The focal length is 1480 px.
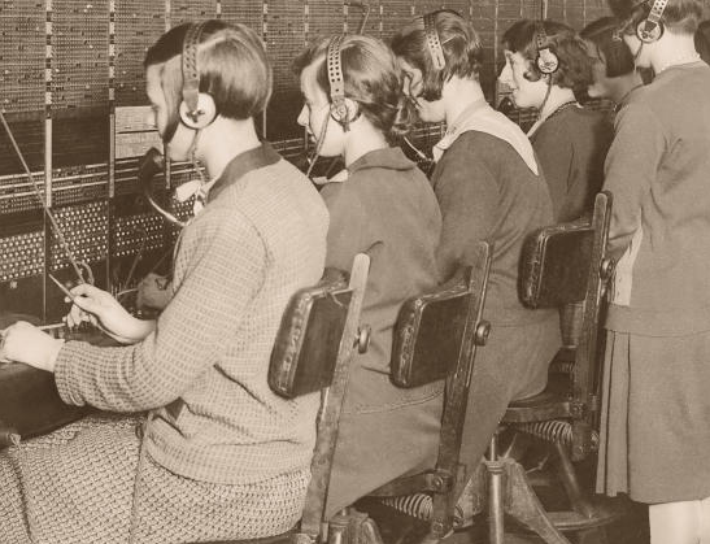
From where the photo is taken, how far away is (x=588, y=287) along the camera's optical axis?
3137 millimetres

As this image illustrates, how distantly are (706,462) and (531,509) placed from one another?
1.29 feet

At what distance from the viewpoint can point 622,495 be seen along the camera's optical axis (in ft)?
15.3

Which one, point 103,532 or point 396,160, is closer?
point 103,532

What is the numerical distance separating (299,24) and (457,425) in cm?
178

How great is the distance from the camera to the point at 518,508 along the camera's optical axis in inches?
127

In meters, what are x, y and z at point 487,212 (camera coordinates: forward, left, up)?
(3.11, -0.28, 0.13)

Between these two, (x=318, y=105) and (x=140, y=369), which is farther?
(x=318, y=105)

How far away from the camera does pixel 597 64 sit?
4853 mm

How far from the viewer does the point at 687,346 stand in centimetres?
319

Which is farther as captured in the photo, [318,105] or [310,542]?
[318,105]

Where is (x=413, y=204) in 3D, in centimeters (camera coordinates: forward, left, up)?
(284, -11, 13)

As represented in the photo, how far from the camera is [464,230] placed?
3.06 meters

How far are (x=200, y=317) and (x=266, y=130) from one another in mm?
1903

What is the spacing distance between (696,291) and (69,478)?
1.46 m

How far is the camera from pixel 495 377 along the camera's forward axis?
3.16 meters

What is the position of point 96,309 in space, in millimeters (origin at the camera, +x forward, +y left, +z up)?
(2429, 423, -62)

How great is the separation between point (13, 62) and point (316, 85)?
0.66m

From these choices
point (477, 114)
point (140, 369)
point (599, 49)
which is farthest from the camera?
point (599, 49)

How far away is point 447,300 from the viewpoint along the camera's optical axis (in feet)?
8.37

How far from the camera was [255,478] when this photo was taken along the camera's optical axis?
235cm

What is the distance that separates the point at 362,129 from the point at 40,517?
100 cm

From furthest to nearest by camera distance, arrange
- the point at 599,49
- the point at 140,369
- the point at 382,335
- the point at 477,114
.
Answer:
the point at 599,49, the point at 477,114, the point at 382,335, the point at 140,369
